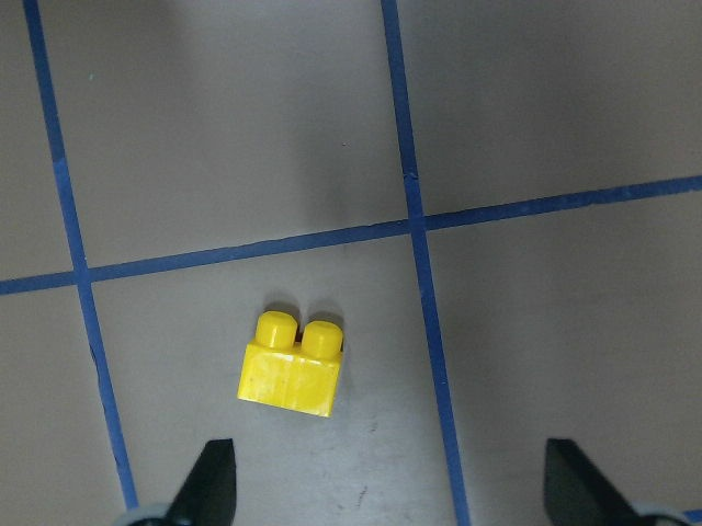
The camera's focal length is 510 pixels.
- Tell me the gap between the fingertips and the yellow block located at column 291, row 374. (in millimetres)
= 179
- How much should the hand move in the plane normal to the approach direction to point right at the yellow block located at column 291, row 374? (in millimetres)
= left by 53, down by 32
